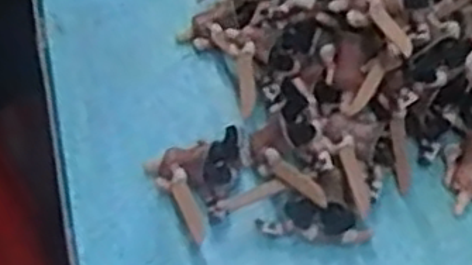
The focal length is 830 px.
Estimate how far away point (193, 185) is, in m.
0.475
